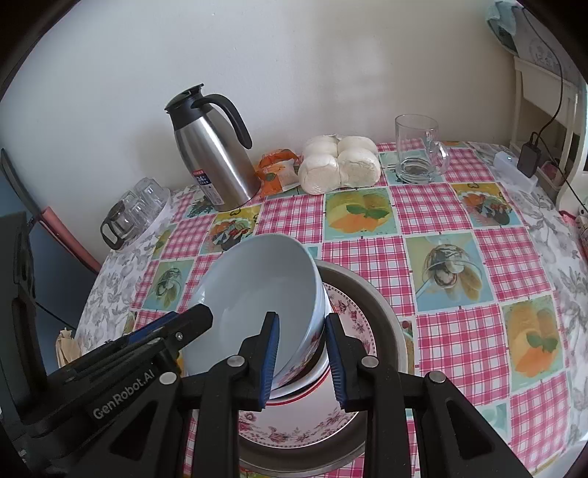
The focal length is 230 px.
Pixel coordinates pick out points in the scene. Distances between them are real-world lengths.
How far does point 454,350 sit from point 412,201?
0.243m

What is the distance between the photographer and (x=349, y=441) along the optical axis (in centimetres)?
14.1

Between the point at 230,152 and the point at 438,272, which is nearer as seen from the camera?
the point at 438,272

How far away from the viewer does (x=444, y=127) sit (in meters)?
0.421

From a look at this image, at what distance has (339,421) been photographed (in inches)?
6.13

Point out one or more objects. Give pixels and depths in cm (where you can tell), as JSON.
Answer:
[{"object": "grey metal pan", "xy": [386, 320], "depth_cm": 19.2}, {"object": "glass mug", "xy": [419, 151]}, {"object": "steel thermos jug", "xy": [213, 162], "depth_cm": 38.6}, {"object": "red-rimmed bowl", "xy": [312, 382], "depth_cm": 13.8}, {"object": "floral plate", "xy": [294, 430], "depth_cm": 16.8}, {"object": "pale blue bowl", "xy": [257, 291], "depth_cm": 16.9}]

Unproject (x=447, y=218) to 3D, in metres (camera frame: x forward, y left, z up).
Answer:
(0.294, -0.234, 0.064)

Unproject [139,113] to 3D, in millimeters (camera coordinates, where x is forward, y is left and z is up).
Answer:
(442, 472, 435)

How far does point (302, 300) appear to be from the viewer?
0.149 m

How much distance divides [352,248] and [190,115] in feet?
1.210

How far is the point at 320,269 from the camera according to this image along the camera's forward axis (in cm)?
24.6

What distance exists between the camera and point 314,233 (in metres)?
0.359

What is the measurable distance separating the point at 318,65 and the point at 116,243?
752 millimetres

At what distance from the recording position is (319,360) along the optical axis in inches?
5.21

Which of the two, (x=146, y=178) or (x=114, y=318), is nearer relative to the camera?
(x=114, y=318)

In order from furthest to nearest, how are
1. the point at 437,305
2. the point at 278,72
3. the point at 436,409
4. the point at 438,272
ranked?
the point at 278,72, the point at 438,272, the point at 437,305, the point at 436,409

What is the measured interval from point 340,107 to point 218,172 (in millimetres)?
326

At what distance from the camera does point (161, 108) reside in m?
0.443
